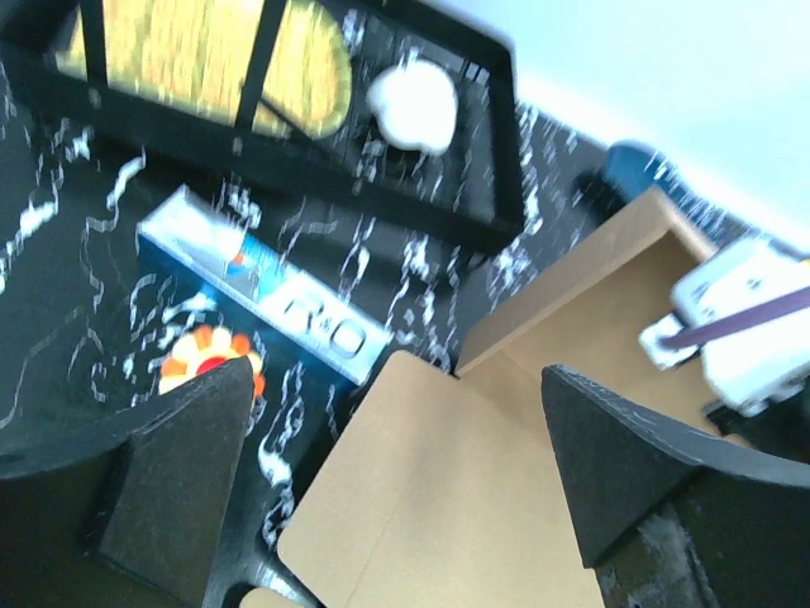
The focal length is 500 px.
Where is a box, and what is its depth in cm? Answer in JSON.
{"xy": [266, 297], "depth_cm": 34.5}
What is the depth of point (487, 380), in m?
0.410
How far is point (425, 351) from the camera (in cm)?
42.7
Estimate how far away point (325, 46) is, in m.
0.449
